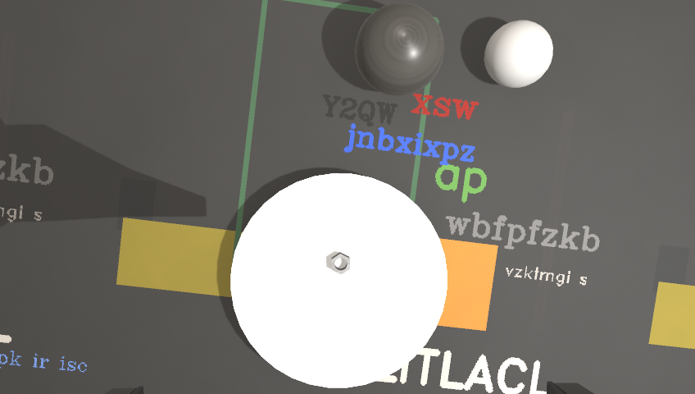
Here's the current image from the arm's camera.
The 3D distance between the plate at pixel (x=327, y=304) and the nut at pixel (x=345, y=268) comes to 1.2 in.
In camera coordinates, the nut at pixel (x=345, y=268) has a depth of 12.0 in.
The actual distance between the point at (x=124, y=383) and the ball at pixel (x=518, y=53) is close to 13.8 in.
The estimated depth of the ball at pixel (x=518, y=53) from the camera is 10.7 in.
The depth at the plate at pixel (x=327, y=304) is 12.3 in.
The depth of the point at (x=124, y=383) is 12.3 in.
Judging by eye, the point at (x=272, y=246) is 11.9 in from the camera.
